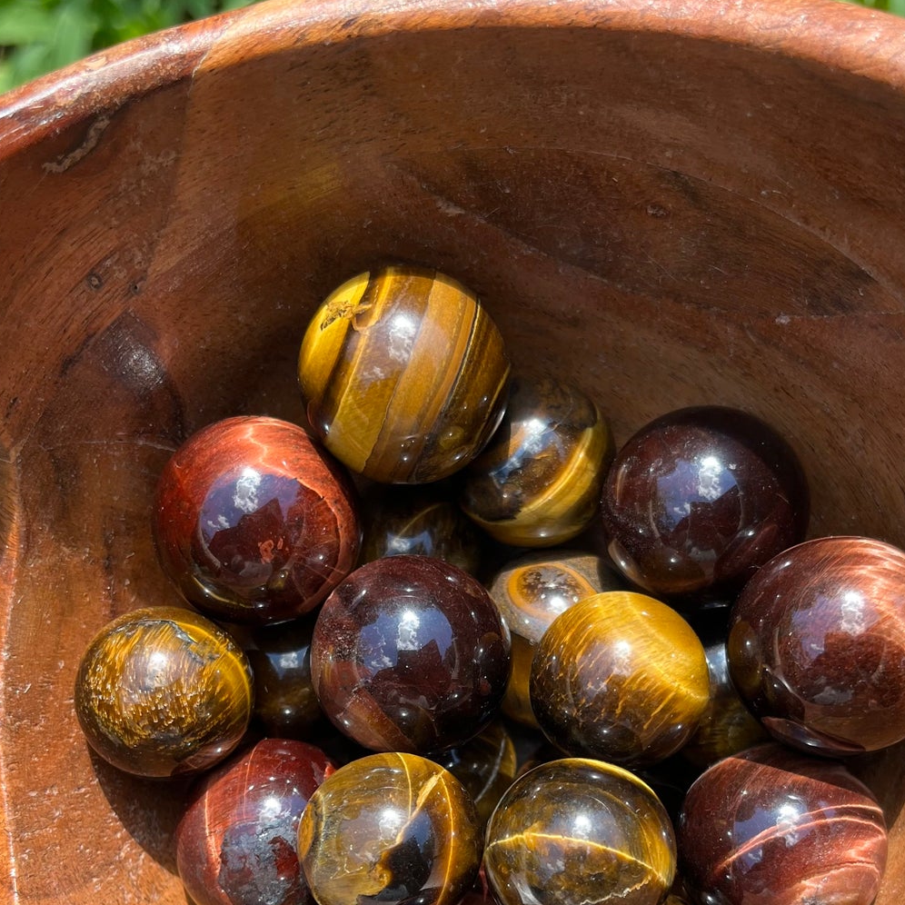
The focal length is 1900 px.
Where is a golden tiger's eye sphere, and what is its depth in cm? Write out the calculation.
Position in the image: (402, 374)
Edge pixels: (381, 266), (425, 480)
Span in the image = sqrt((425 - 381)^2 + (480 - 266)^2) = 218 px
Physical span ≈ 3.7 cm
Distance = focal length * physical span / span in the image = 1900 * 3.7 / 218 = 32.2 cm
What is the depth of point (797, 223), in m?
0.309
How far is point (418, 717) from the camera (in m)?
0.320
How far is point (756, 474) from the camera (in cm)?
32.5
